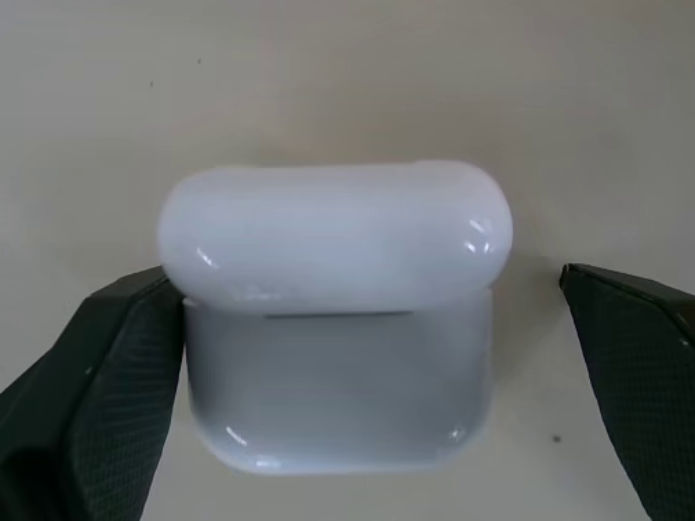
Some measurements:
Side to side, the width of the small rounded white plastic case is about 0.046 meters.
Measured from the camera, the small rounded white plastic case is 0.075 meters away.
